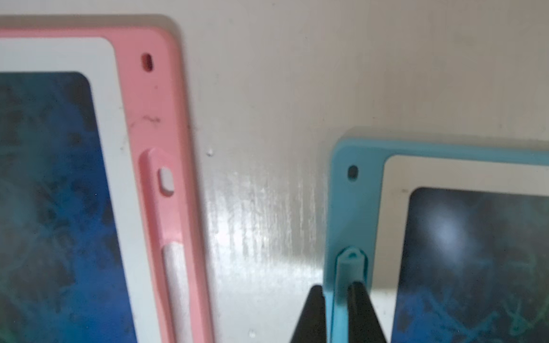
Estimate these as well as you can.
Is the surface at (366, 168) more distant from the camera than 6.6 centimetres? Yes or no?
Yes
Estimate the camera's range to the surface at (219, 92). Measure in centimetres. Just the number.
9.6
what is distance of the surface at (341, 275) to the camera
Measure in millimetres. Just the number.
103
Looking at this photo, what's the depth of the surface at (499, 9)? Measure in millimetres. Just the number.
74
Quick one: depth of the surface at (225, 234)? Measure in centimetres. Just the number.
11.2
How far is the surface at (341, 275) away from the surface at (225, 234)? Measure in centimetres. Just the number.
3.9
